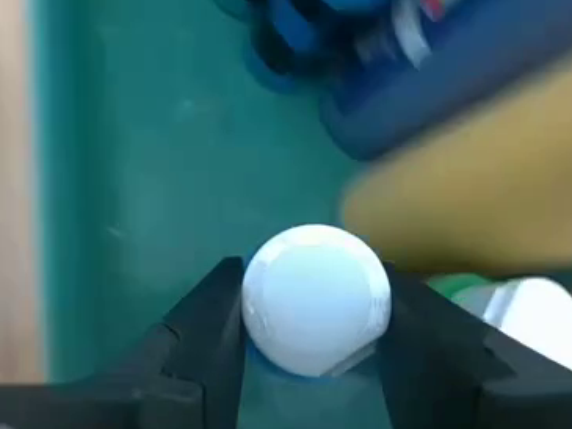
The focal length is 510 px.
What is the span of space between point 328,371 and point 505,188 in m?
0.068

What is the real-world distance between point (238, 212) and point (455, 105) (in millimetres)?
90

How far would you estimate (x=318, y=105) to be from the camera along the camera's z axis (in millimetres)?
222

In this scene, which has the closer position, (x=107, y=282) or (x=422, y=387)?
(x=422, y=387)

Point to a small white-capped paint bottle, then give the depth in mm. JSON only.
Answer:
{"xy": [314, 298], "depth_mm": 91}

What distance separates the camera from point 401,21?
0.158 meters

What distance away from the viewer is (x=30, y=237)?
7.01 inches

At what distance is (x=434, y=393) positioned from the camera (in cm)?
7.4

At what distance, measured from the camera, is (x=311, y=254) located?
92mm

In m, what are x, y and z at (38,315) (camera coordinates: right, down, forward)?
(-0.087, 0.035, 0.174)

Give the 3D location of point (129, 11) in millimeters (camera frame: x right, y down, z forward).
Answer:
(-65, -84, 205)

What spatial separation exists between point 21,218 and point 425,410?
0.156 metres

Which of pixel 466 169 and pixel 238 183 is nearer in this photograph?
pixel 466 169

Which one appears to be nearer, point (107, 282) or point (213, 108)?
point (107, 282)

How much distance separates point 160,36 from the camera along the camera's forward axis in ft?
0.681

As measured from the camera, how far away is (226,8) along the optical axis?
214mm

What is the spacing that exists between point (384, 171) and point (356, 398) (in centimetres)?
9.2

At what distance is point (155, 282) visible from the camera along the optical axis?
188 millimetres
